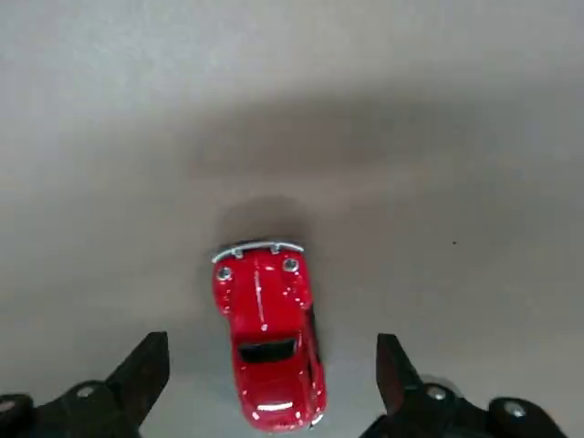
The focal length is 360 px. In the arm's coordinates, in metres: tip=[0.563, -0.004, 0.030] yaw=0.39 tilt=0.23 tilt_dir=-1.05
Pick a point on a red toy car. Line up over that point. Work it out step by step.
Red toy car: at (267, 335)
Going straight down, the gripper lands at: (274, 336)
Offset right in the image ≈ -0.003 m
Offset up in the image ≈ 0.000 m
Image right, in the arm's axes = (cos(yaw), sin(yaw)) = (cos(0.39), sin(0.39)) = (0.925, 0.380)
Image up, in the arm's axes = (-sin(yaw), cos(yaw)) = (-0.380, 0.925)
Move = offset right × image right + offset up × image up = -0.003 × (0.925, 0.380) + 0.000 × (-0.380, 0.925) = (-0.003, -0.001) m
Goal = tip + move = (0.563, -0.004) + (-0.003, -0.001) = (0.560, -0.005) m
Length of the move = √((-0.003)² + (-0.001)²) = 0.003 m
Already lined up (within 0.02 m)? 0.003 < 0.02, so yes
